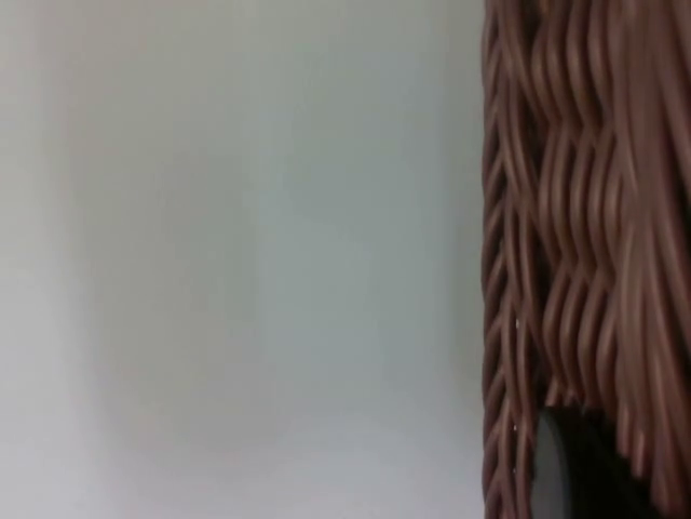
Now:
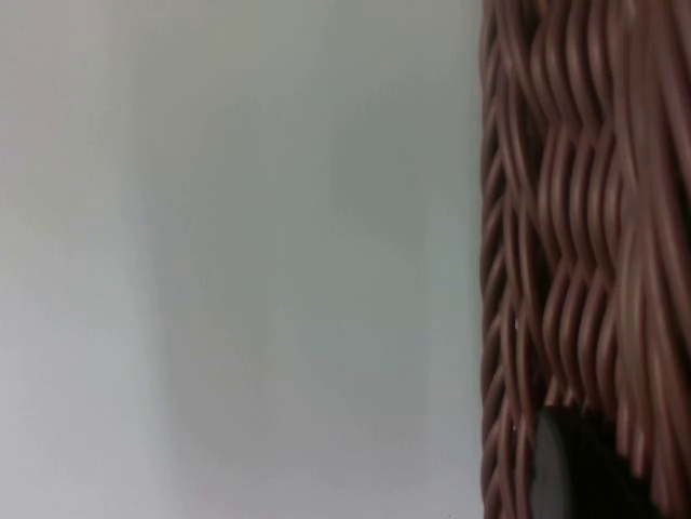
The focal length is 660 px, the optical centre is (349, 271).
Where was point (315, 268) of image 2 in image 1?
[204, 290]
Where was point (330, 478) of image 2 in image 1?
[224, 492]
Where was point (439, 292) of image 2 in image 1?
[327, 309]
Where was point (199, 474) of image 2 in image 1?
[90, 494]
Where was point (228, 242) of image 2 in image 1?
[114, 267]
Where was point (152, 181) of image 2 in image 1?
[35, 209]
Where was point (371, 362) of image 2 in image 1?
[262, 378]
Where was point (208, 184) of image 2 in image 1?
[93, 211]
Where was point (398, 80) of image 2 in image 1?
[281, 111]
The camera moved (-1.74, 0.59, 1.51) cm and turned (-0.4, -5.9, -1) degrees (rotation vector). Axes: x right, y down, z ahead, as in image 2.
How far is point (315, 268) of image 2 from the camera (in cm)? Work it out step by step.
In image 1: (204, 290)
Lens distortion: small
With the camera's turn undone = (204, 290) rotated by (0.4, 5.9, 1) degrees = (274, 283)
Disparity in x = 274 - 315 = -41 px
Pixels from centre = 274 - 349 = -75 px
Depth = (focal length × move right - pixels from centre × move ahead) / disparity = (660 × (-1.74) - (-75) × 1.51) / (-41) = (-1148.4 - (-113.25)) / (-41) = -1035.15 / (-41) = 25.2 cm
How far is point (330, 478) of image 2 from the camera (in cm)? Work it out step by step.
In image 1: (224, 492)
Lens distortion: small
With the camera's turn undone = (224, 492) rotated by (0.4, 5.9, 1) degrees = (290, 482)
Disparity in x = 290 - 330 = -40 px
Pixels from centre = 290 - 349 = -59 px
Depth = (focal length × move right - pixels from centre × move ahead) / disparity = (660 × (-1.74) - (-59) × 1.51) / (-40) = (-1148.4 - (-89.09)) / (-40) = -1059.31 / (-40) = 26.5 cm
